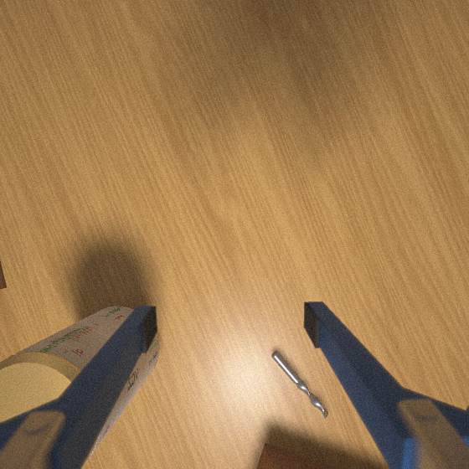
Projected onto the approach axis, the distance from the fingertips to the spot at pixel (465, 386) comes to 11.2 centimetres.
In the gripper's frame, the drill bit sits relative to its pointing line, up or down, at 11.2 centimetres down.
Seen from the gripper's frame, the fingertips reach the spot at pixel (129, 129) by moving 8.9 centimetres to the left, 10.3 centimetres up and 16.9 centimetres forward.
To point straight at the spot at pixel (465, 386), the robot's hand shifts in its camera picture down.
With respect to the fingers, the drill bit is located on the right.
